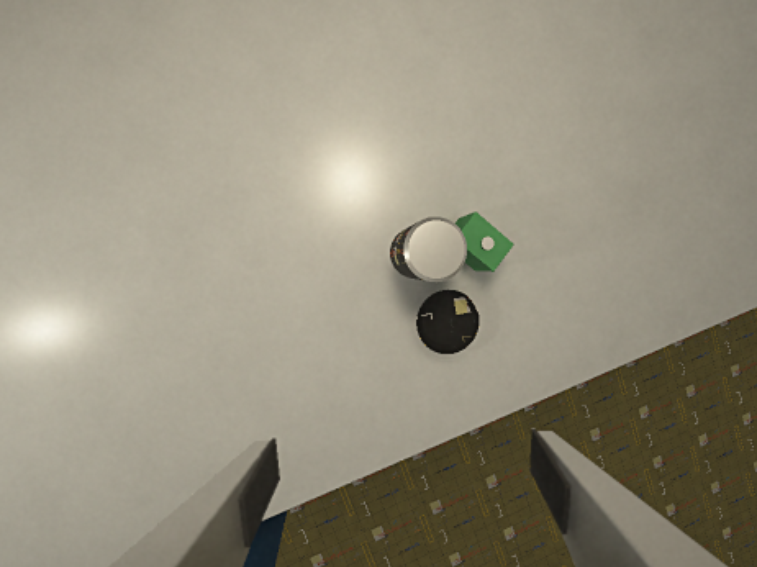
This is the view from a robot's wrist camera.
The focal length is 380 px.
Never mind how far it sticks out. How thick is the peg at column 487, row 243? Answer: 1.5 centimetres
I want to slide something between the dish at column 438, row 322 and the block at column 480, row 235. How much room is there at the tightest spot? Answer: 3.6 centimetres
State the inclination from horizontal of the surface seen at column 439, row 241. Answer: 0°
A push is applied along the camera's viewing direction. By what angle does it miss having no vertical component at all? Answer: 84°
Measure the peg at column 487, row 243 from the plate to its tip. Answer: 0.7 centimetres
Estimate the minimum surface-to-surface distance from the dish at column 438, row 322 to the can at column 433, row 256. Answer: 2.4 centimetres
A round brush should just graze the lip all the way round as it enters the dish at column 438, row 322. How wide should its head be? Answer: 8.3 centimetres
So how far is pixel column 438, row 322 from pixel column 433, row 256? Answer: 14.9 centimetres
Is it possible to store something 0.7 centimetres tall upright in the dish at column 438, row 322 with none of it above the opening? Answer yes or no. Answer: Yes
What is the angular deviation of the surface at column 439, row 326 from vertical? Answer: 90°
